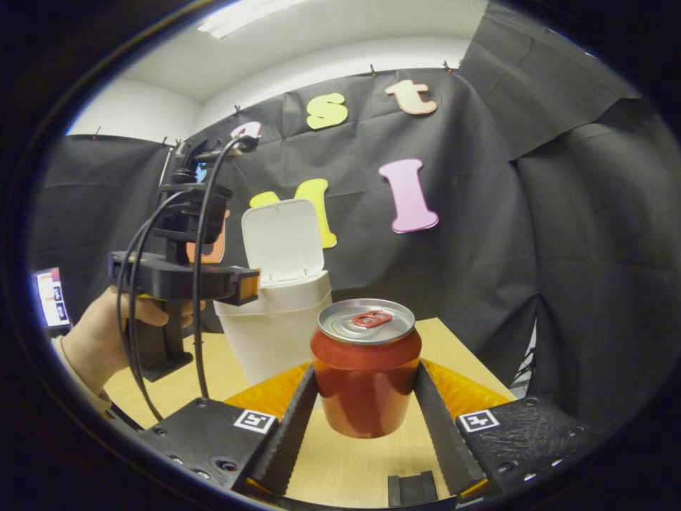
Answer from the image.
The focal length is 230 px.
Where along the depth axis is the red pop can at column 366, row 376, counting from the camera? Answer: 3.6 in
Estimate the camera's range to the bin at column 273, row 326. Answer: 13.5 in
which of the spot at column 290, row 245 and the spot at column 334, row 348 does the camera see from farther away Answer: the spot at column 290, row 245
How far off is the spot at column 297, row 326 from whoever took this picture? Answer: 13.5 in
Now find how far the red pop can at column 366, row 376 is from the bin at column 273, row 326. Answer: 11.3 in
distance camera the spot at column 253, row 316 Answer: 13.5 in
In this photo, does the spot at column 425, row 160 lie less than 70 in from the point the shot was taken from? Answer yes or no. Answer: yes
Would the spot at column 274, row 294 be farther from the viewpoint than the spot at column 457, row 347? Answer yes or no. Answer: no
